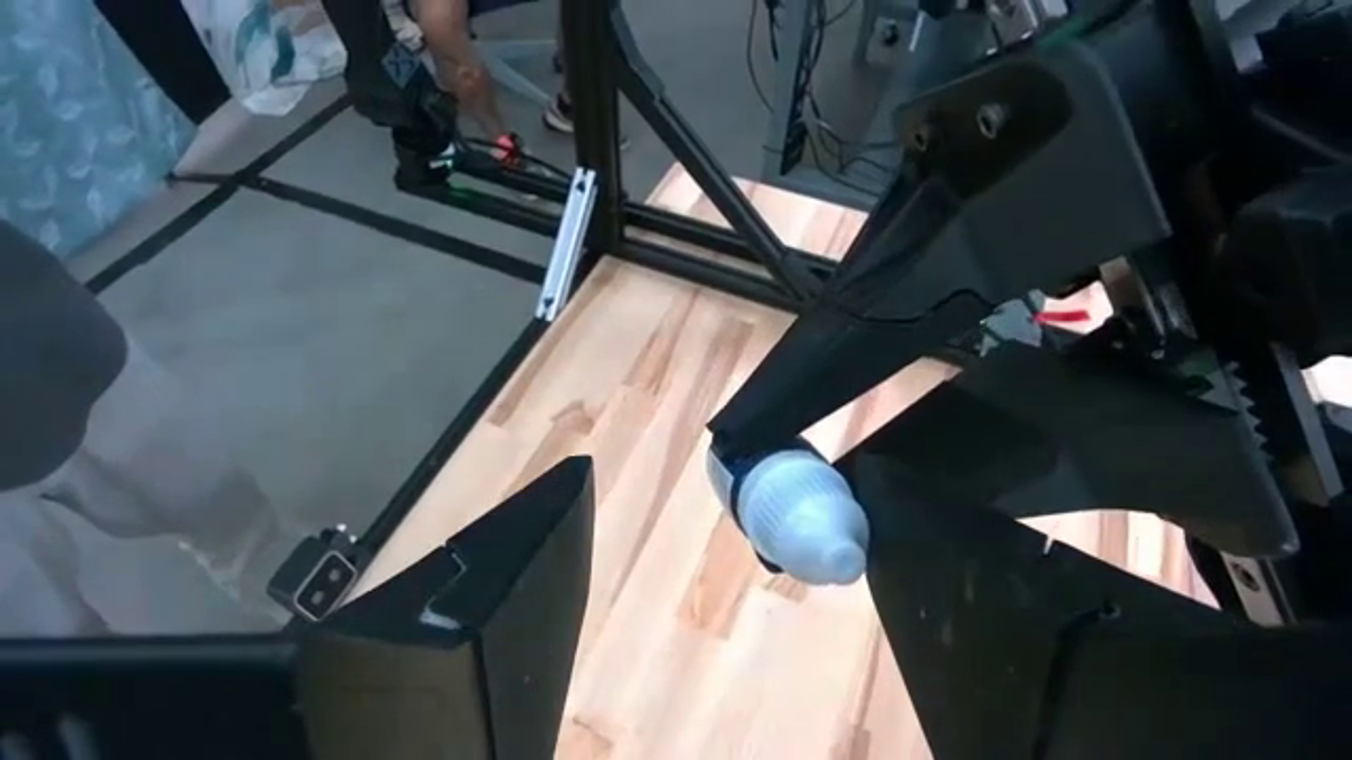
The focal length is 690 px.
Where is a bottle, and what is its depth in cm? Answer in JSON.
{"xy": [782, 488], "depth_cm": 10.8}
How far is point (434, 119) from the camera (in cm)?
73.7
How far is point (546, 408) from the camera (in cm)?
62.6
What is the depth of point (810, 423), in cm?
11.9
